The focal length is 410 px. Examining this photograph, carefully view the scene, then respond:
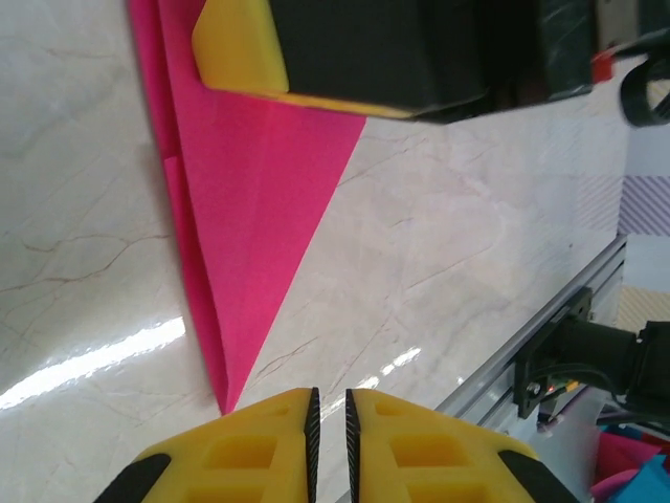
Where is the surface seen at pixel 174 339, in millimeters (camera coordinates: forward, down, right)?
(133, 28, -50)

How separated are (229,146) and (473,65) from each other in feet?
0.252

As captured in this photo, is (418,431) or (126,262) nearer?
(418,431)

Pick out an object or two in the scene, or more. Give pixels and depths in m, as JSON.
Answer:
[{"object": "tabletop", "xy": [461, 241], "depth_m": 0.259}]

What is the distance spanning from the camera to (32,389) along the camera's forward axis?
4.20 inches

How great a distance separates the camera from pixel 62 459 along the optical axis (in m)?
0.114

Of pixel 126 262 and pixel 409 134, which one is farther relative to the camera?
pixel 409 134

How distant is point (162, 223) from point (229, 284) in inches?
1.21

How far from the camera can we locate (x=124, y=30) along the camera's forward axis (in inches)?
4.27

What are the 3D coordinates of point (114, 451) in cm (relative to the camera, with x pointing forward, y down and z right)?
(12.4, 6.0, -6.5)

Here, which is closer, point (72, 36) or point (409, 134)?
point (72, 36)

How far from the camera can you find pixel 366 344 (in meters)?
0.206

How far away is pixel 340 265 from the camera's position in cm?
18.3

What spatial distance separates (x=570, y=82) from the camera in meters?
0.075

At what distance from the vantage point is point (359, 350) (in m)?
0.202

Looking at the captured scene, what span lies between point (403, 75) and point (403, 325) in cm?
15.8

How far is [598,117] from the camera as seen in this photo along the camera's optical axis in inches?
16.99
